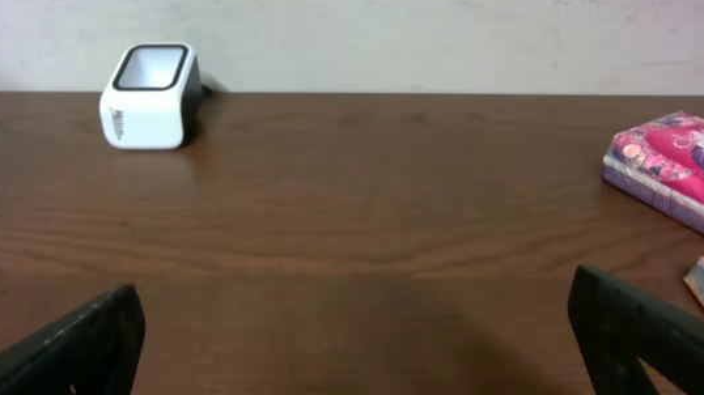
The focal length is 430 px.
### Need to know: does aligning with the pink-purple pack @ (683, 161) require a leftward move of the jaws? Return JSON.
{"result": false}

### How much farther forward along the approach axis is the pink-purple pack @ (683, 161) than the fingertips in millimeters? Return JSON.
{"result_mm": 256}

